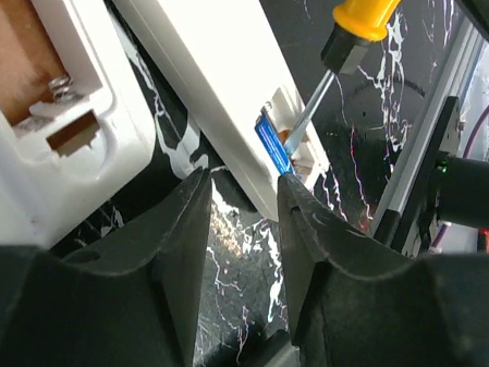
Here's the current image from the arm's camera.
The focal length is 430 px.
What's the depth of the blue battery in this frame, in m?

The blue battery sits about 0.15 m away.

